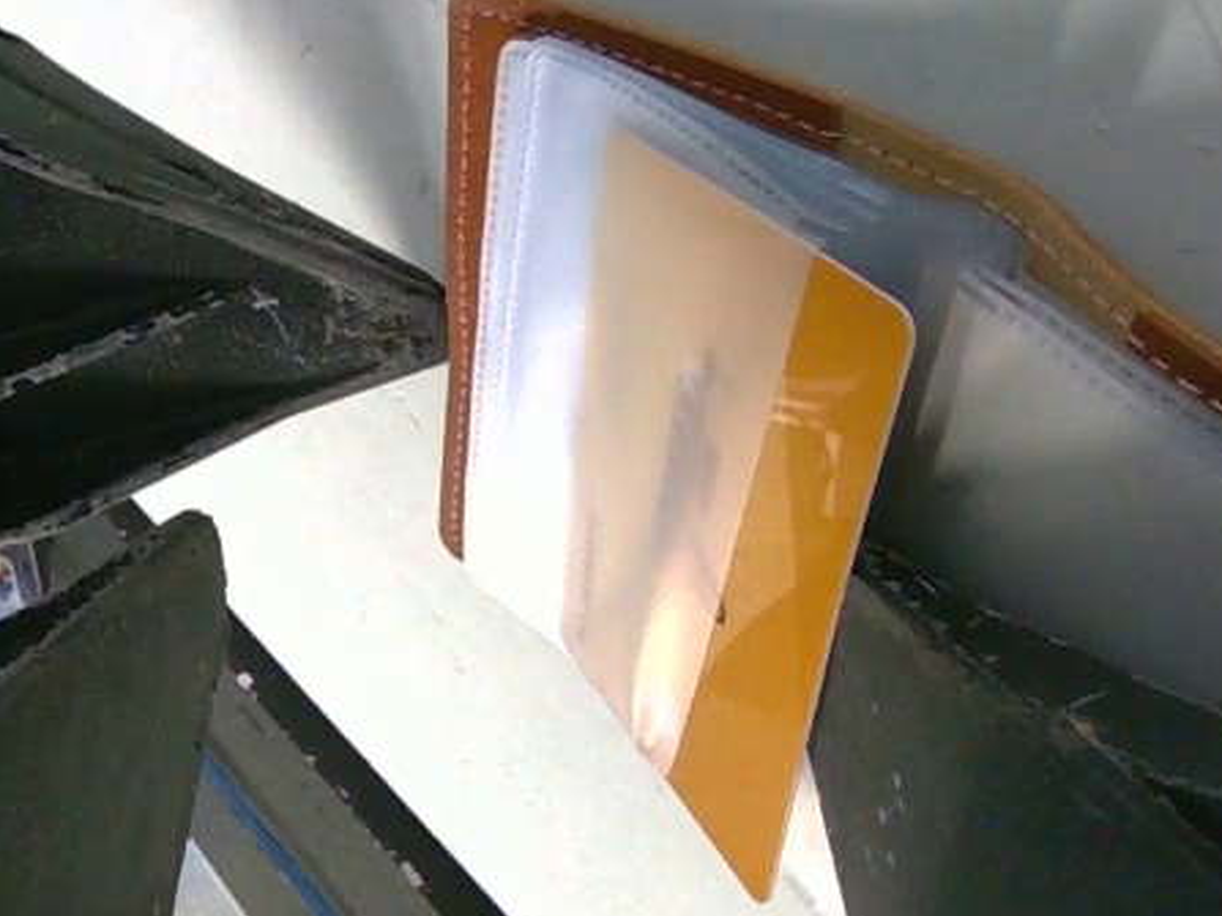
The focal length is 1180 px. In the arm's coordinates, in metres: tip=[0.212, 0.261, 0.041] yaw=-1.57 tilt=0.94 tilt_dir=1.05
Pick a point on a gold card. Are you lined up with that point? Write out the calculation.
Gold card: pixel (750, 348)
Where the gripper would land if it went straight down: (593, 488)
Error right in the image ≈ 0.024 m
Error up in the image ≈ 0.030 m
Image right, in the arm's axes = (cos(yaw), sin(yaw)) = (cos(-1.57), sin(-1.57)) = (0.001, -1.000)
Image up, in the arm's axes = (-sin(yaw), cos(yaw)) = (1.000, 0.001)
Move = error right · image right + error up · image up = 0.024 · (0.001, -1.000) + 0.030 · (1.000, 0.001) = (0.030, -0.024) m
Target = tip + move = (0.212, 0.261) + (0.030, -0.024) = (0.242, 0.237) m
Length of the move = √(0.030² + (-0.024)²) = 0.038 m
Lined up (within 0.02 m)? 0.038 ≥ 0.02, so no
